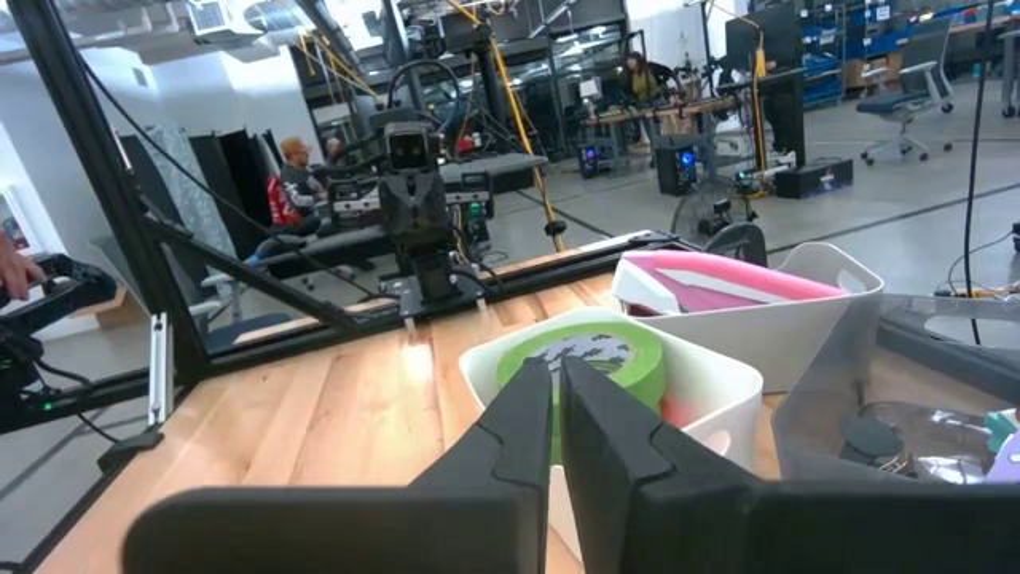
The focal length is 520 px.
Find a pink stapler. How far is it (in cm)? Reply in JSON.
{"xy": [666, 281], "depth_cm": 43.4}
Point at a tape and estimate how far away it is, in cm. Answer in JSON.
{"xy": [617, 348], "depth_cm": 37.2}
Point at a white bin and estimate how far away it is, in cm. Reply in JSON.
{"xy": [713, 383], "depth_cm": 33.1}
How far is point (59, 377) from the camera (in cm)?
75.9
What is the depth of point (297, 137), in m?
4.255
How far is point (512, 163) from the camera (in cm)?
127.8
